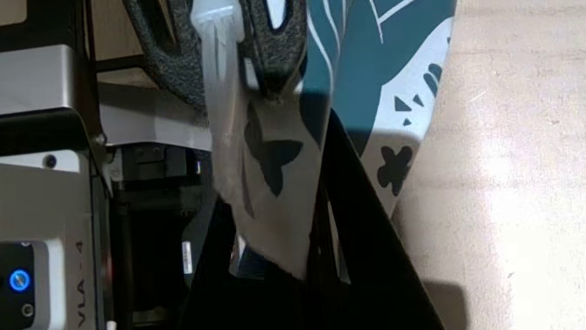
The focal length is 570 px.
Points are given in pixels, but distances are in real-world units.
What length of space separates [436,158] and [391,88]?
99 millimetres

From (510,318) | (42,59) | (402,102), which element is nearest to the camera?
(402,102)

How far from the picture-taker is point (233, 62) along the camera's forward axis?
0.077m

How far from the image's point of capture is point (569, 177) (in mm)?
226

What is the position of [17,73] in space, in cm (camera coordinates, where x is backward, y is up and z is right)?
(-42.8, 7.3, -22.1)

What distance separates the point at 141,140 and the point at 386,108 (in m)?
0.694

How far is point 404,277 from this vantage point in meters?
0.082

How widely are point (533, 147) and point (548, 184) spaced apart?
1.5cm

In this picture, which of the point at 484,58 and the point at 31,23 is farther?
the point at 31,23

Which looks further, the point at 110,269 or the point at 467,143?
the point at 110,269

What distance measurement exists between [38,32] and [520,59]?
0.369 metres

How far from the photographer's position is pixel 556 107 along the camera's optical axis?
0.229 meters

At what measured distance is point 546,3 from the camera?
9.19 inches

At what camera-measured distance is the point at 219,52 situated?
7.6 centimetres

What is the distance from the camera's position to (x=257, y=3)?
0.078 metres

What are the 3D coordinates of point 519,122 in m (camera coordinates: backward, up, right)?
(-0.230, 0.017, 0.088)

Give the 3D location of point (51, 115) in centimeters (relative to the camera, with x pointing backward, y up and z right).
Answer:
(-42.5, 3.8, -19.0)

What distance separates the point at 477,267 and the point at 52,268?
0.284 m

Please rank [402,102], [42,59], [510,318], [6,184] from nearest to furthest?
[402,102] < [510,318] < [6,184] < [42,59]

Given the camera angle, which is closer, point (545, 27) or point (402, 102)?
point (402, 102)

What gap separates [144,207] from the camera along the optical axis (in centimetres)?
84.2

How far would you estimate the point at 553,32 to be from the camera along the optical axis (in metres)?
0.232
